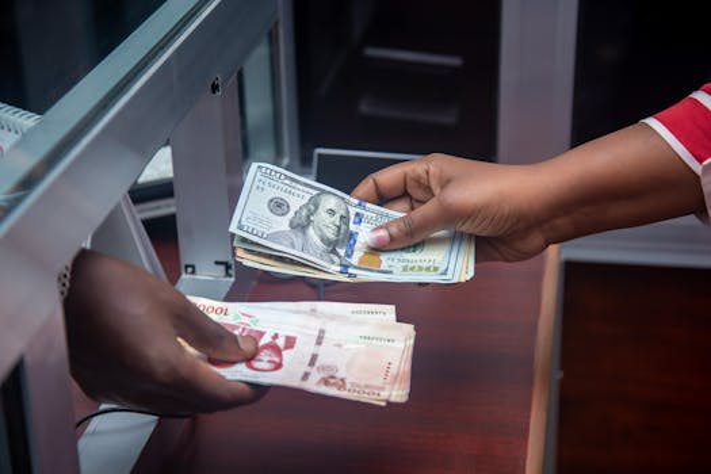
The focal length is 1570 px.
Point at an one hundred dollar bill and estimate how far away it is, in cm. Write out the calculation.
Position in the image: (335, 233)
Opposite edges: (237, 206), (473, 271)
Size in the image = √((473 − 237)² + (271 − 206)²) = 245 px
Real size ≈ 15.0 cm
Distance = focal length × real size / size in the image = 1570 × 15.0 / 245 = 96.1 cm
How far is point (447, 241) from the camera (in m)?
0.982
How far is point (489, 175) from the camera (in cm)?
96.4
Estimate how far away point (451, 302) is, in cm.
104.3
